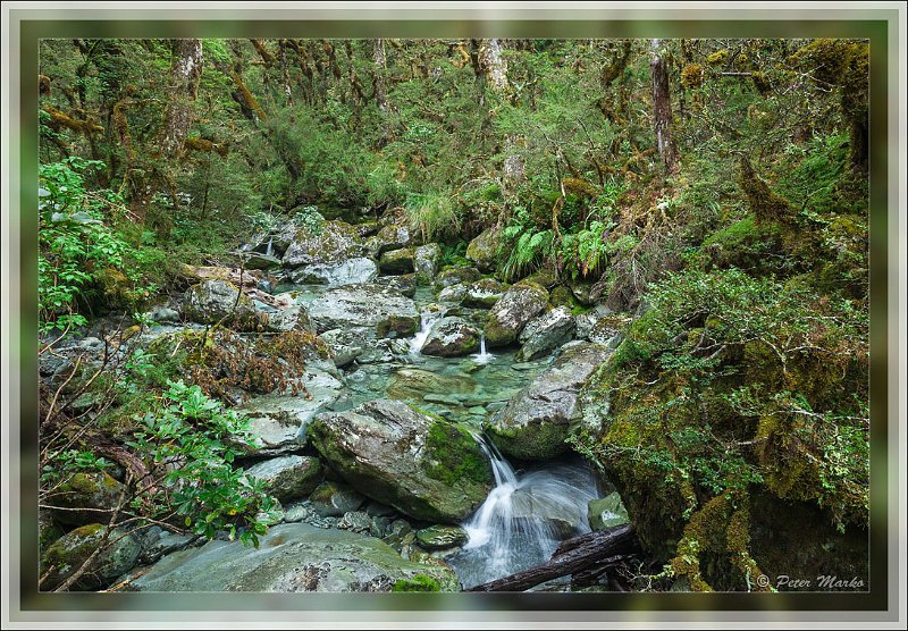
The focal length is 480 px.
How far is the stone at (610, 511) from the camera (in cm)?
315.2
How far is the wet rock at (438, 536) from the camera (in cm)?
340.8
